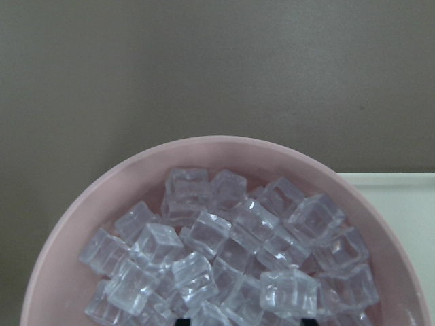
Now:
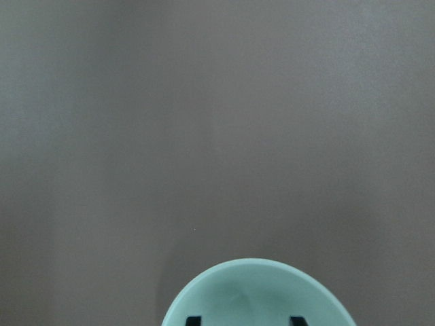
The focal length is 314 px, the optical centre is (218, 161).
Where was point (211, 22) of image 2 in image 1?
out of view
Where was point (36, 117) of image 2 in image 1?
out of view
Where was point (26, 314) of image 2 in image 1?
out of view
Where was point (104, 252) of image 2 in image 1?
out of view
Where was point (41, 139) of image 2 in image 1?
out of view
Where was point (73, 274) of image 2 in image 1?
out of view
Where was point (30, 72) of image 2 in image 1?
out of view
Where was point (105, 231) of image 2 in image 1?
out of view
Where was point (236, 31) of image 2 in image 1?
out of view
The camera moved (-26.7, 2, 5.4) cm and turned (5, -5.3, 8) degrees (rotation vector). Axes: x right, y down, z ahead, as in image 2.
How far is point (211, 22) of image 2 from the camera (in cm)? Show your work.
Same point in image 1: out of view, so can't triangulate
Depth by eye ≈ 31.8 cm
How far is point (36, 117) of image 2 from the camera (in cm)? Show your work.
Same point in image 1: out of view, so can't triangulate
Depth by eye ≈ 34.4 cm
